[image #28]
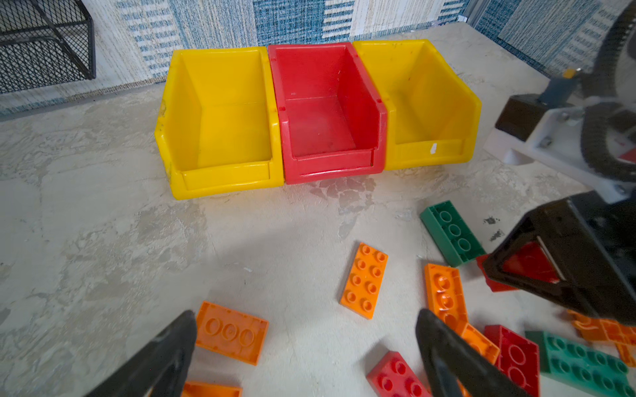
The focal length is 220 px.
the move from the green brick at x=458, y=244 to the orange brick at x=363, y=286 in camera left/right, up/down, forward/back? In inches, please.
Left: 4.1 inches / down: 1.4 inches / back: 0.5 inches
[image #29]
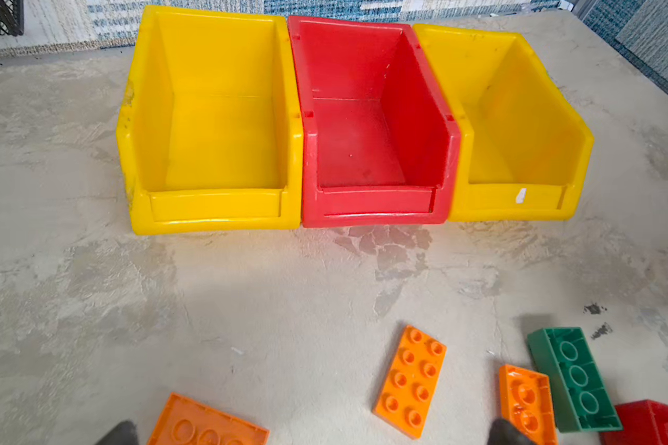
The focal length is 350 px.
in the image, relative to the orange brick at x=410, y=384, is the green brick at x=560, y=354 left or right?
Right
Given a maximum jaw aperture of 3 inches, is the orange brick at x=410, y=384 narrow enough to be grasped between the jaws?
Yes
